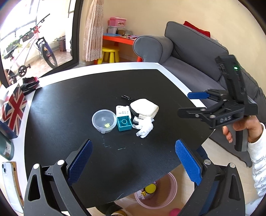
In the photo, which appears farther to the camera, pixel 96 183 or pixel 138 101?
pixel 138 101

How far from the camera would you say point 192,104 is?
1.309 ft

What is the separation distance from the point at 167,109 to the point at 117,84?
0.206 meters

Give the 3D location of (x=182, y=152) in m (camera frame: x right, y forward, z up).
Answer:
(0.050, 0.091, -0.041)

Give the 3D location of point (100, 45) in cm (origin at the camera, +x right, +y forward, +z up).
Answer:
(-43.8, 105.7, 87.6)

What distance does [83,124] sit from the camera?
241 millimetres

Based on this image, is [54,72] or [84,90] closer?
[84,90]

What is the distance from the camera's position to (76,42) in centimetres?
98.4

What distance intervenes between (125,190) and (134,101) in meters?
0.261

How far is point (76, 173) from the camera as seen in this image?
0.218ft

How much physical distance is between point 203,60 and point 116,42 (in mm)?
1354

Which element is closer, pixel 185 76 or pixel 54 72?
pixel 185 76

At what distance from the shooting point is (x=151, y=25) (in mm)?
1054

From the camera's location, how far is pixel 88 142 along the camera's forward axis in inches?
3.95

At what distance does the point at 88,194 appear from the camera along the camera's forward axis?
0.139 metres

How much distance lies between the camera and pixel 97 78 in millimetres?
382

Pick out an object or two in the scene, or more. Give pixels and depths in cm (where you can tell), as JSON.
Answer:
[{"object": "pink bin", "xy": [163, 192], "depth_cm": 43.9}, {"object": "phone", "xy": [7, 179]}, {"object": "white pouch", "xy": [144, 109], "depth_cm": 27.8}, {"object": "Union Jack box", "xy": [14, 108]}, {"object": "clear plastic tub", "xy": [104, 121]}, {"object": "black mat", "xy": [69, 106], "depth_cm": 26.7}]

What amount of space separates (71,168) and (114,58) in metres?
1.609
